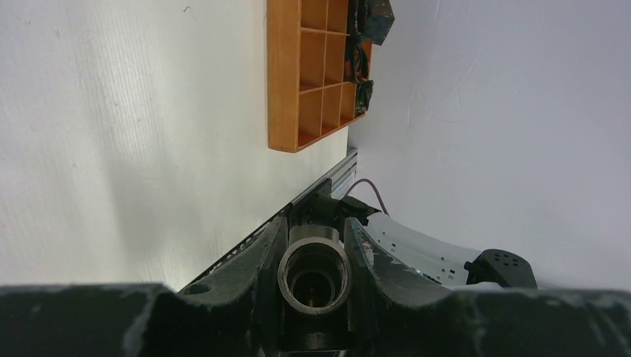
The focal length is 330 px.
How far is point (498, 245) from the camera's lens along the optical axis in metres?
0.863

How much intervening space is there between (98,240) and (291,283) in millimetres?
243

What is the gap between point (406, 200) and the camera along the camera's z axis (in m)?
0.929

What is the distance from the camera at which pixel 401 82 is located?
81.4 cm

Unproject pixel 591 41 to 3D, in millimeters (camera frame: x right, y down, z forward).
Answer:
(553, -275, 636)

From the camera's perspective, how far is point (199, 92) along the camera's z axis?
355 mm

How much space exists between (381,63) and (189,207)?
62.9 centimetres

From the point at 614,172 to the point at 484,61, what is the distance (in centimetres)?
37.4

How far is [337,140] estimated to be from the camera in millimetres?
776

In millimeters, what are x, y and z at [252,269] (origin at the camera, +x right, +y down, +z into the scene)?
(-17, 24, 85)

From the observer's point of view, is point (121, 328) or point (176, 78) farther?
point (176, 78)

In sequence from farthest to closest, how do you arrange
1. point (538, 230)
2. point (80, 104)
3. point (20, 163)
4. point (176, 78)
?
point (538, 230) > point (176, 78) > point (80, 104) > point (20, 163)

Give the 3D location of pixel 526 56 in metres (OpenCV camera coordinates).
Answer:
(0.457, -0.264, 0.688)

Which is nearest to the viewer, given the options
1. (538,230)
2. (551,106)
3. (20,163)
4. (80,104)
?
(20,163)

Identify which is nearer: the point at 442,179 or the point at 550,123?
the point at 550,123

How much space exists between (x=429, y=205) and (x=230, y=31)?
2.347ft

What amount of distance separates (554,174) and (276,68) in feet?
2.288

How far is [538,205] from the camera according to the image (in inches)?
30.90

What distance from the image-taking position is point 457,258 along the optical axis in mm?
482

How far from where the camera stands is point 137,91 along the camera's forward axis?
0.947 ft

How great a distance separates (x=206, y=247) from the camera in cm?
42.1

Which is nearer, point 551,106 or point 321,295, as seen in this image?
point 321,295

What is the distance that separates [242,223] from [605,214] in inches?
32.27
